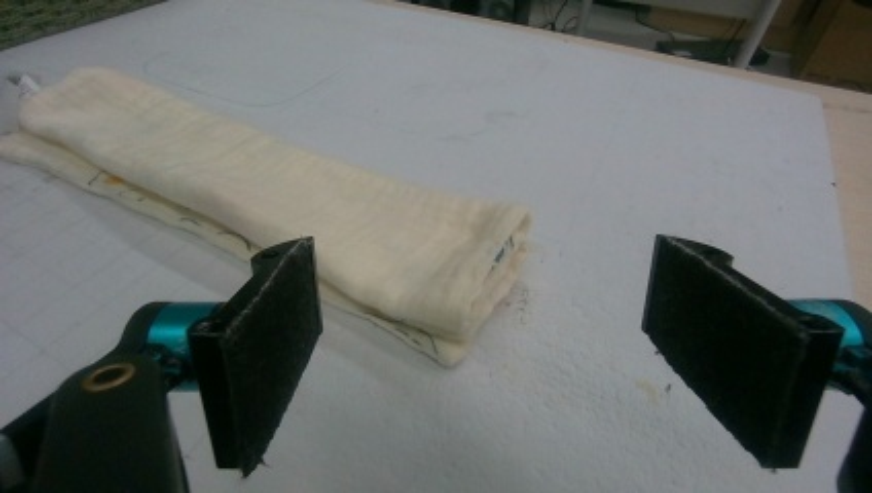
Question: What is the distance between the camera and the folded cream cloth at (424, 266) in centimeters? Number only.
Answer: 17.7

